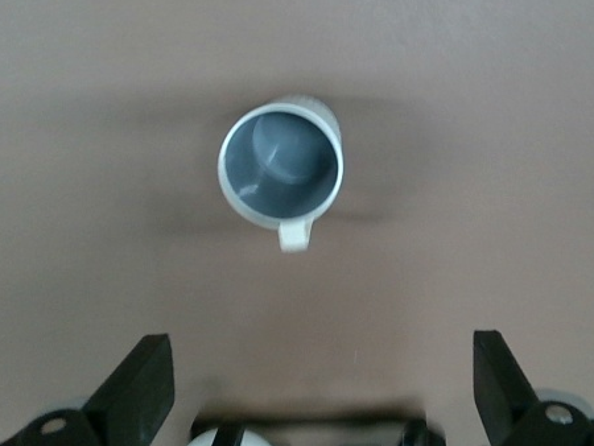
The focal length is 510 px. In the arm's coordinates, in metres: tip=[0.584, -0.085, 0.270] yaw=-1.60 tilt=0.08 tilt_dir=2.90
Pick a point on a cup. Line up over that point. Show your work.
Cup: at (281, 169)
Going straight down, the gripper lands at: (346, 164)
Gap right in the image ≈ -0.054 m
Gap up in the image ≈ -0.003 m
Image right, in the arm's axes = (cos(yaw), sin(yaw)) = (cos(-1.60), sin(-1.60)) = (-0.029, -1.000)
Image up, in the arm's axes = (-sin(yaw), cos(yaw)) = (1.000, -0.029)
Move = gap right · image right + gap up · image up = -0.054 · (-0.029, -1.000) + (-0.003) · (1.000, -0.029) = (-0.001, 0.054) m
Goal = tip + move = (0.584, -0.085) + (-0.001, 0.054) = (0.583, -0.031) m
Length of the move = √((-0.001)² + 0.054²) = 0.054 m
Already lined up (within 0.02 m)? 0.054 ≥ 0.02, so no
